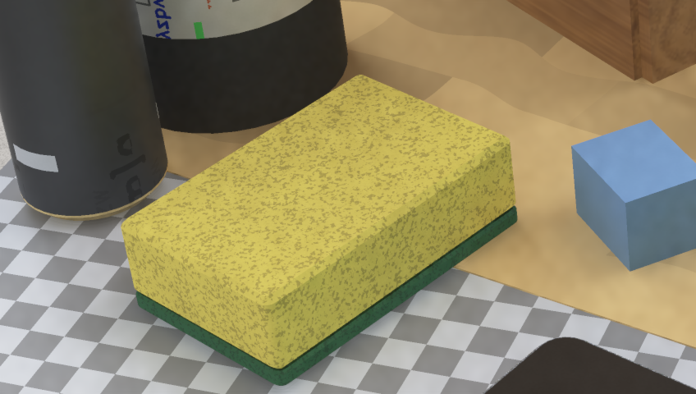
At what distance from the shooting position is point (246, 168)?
73.8 cm

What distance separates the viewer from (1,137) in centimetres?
226.2

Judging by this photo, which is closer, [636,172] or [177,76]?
[636,172]

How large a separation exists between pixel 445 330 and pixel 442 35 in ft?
0.591

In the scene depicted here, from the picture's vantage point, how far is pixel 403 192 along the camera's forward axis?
71.5 cm

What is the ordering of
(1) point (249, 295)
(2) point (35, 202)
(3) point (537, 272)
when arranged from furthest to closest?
(2) point (35, 202)
(3) point (537, 272)
(1) point (249, 295)

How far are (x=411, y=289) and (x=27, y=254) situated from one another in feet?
0.458

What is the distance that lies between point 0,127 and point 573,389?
1.668 m

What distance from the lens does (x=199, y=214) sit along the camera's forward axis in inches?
28.32

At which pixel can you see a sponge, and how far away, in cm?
[320,226], 70.6 cm

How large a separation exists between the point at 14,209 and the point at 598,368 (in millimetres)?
234

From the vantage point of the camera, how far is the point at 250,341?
69.5cm

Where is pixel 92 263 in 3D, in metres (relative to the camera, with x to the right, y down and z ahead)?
(-0.086, 0.023, 0.765)

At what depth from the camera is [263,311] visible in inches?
26.80

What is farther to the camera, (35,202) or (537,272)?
(35,202)

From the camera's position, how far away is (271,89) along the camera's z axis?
2.676 feet

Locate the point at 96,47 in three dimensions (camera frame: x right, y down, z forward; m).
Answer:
(-0.083, -0.049, 0.747)

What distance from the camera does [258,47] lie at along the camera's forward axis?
805 mm
